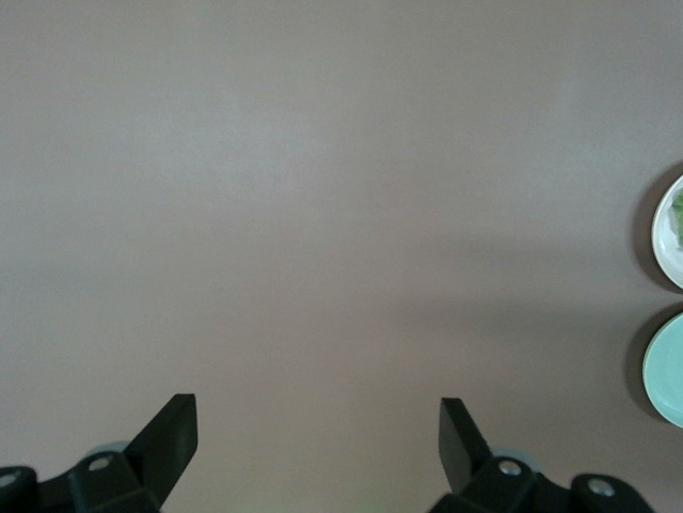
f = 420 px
what depth is point (399, 424) at
About 65.0 cm.
I'm wondering how far point (284, 242) is from point (493, 105).
About 35.3 cm.
dist point (283, 386) to point (399, 424)?
About 19.3 cm.
Looking from the camera, how much further away is point (78, 446) than point (493, 105)?
About 11.4 cm.
Point (167, 77): less than 30 cm from camera? Answer yes or no.
No.
how far is it point (167, 77) to point (78, 446)
About 61.0 cm.
What's the depth of point (307, 44) in this frame?
About 57.0 cm.
